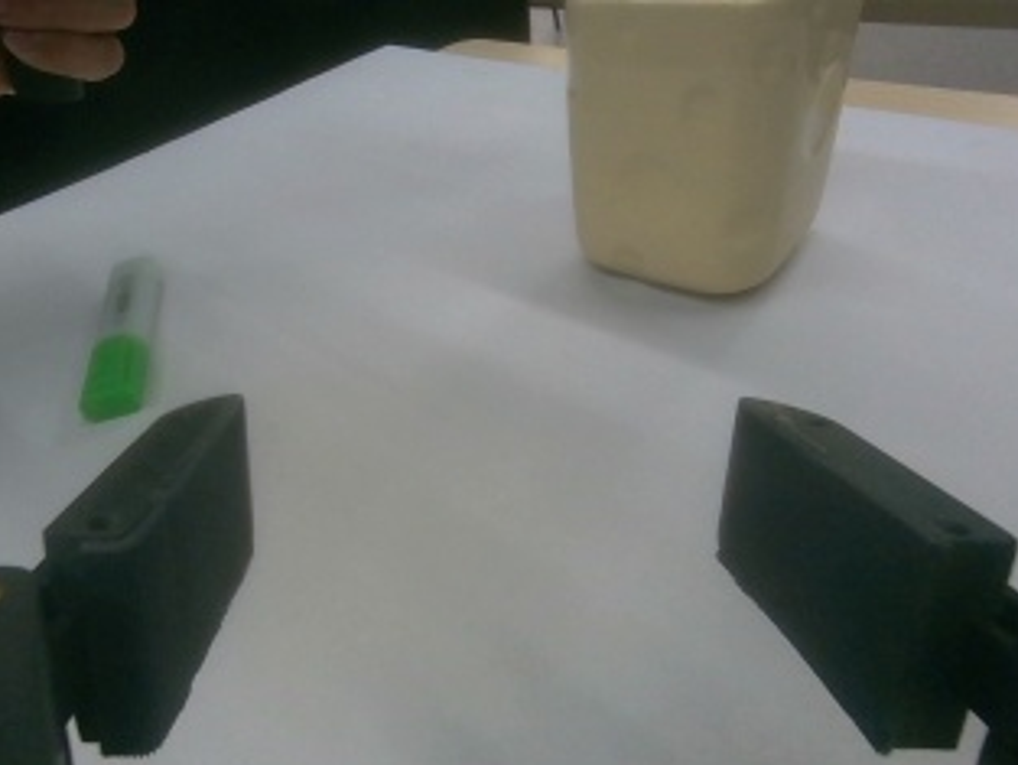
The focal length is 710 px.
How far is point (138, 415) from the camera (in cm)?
29.0
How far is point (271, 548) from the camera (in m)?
0.23
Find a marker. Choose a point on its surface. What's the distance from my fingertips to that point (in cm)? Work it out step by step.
Where the fingertips would meet: pixel (477, 431), depth ≈ 11.2 cm
Marker: pixel (118, 359), depth ≈ 30.1 cm
Forward = object depth - fingertip depth = 30.1 - 11.2 = 18.9 cm
Right of the fingertips ≈ -13.8 cm
Down from the fingertips ≈ -2.0 cm
Straight-line distance = √(forward² + right² + down²) = √(18.9² + (-13.8)² + (-2.0)²) = 23.5 cm
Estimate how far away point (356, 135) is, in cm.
48.6
